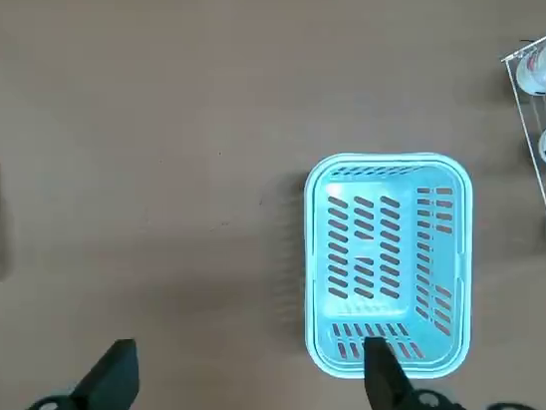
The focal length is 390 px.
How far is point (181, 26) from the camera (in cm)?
61.0
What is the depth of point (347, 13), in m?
0.60
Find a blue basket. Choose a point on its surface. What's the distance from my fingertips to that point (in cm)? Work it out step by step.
Where the fingertips would meet: pixel (254, 340), depth ≈ 15.6 cm
Blue basket: pixel (390, 220), depth ≈ 61.1 cm
Ahead = object depth − fingertip depth = 61.1 − 15.6 = 45.5 cm
Right of the fingertips ≈ 19.0 cm
Down from the fingertips ≈ -3.0 cm
Total distance = √(ahead² + right² + down²) = √(45.5² + 19.0² + (-3.0)²) = 49.4 cm
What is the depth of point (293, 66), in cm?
60.8
